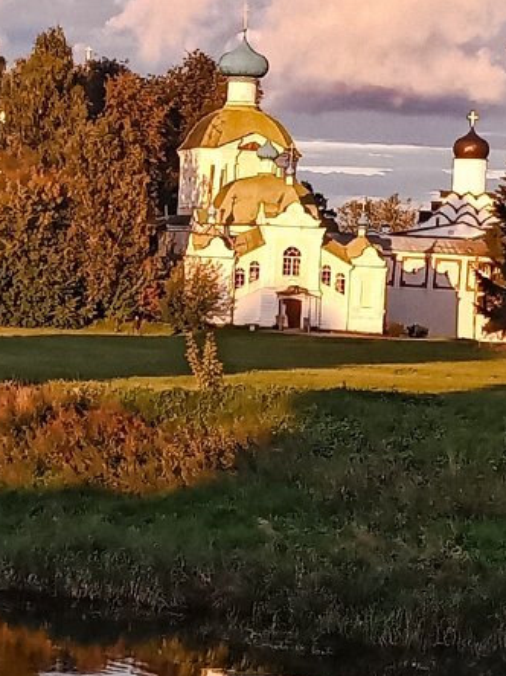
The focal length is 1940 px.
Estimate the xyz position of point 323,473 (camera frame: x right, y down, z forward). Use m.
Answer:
(1.15, 2.20, 31.49)

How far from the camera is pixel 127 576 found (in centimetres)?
2647

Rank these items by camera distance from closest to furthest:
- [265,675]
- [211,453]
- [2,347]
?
[265,675] → [211,453] → [2,347]

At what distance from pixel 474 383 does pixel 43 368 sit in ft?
36.9

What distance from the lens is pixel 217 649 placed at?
2305 centimetres

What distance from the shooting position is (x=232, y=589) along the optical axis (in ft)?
83.8

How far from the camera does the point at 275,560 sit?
26256mm

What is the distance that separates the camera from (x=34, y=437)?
34.3 meters

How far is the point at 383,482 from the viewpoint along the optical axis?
102 feet

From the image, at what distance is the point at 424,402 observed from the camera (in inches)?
1574

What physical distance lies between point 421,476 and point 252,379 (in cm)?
1557

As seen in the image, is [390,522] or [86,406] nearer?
[390,522]

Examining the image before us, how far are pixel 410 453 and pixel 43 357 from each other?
958 inches

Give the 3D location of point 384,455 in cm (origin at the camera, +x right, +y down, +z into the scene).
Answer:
(224, 199, 3297)

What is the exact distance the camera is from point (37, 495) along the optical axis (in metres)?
32.0

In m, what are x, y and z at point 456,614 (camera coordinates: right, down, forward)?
(2.47, 3.35, 23.60)

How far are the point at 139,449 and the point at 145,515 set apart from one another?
3.42m

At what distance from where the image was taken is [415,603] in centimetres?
2410

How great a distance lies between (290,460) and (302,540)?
527 cm

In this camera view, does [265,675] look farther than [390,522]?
No

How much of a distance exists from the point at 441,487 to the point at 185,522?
4.11 meters

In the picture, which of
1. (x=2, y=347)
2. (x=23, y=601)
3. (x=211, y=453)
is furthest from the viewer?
(x=2, y=347)
